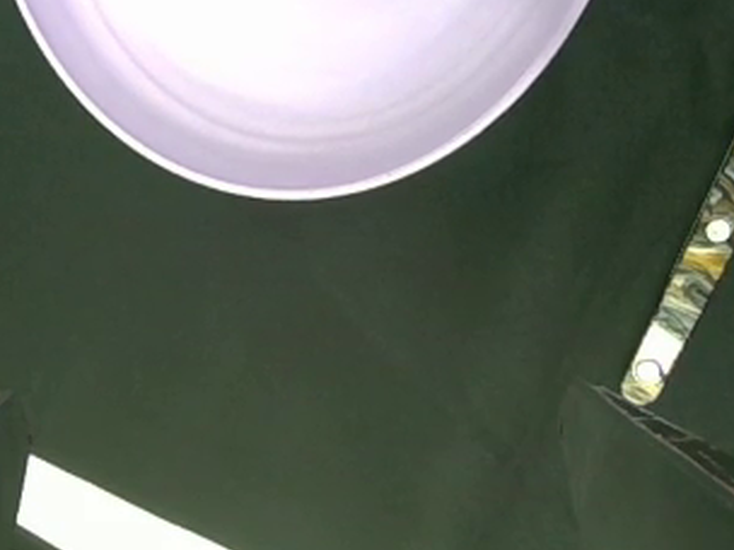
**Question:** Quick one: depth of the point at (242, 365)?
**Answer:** 33.9 cm.

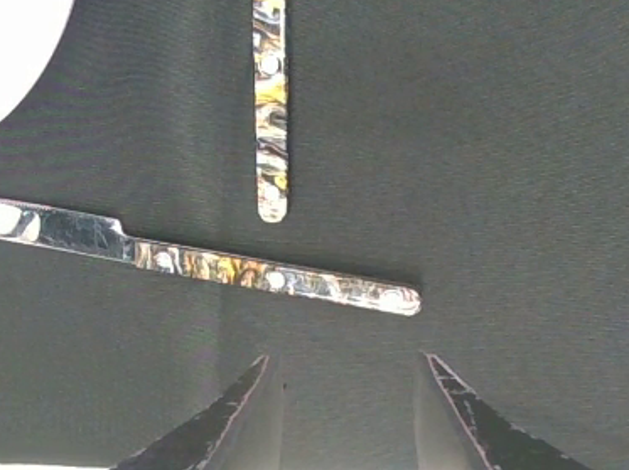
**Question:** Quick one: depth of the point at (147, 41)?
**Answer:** 24.7 cm.

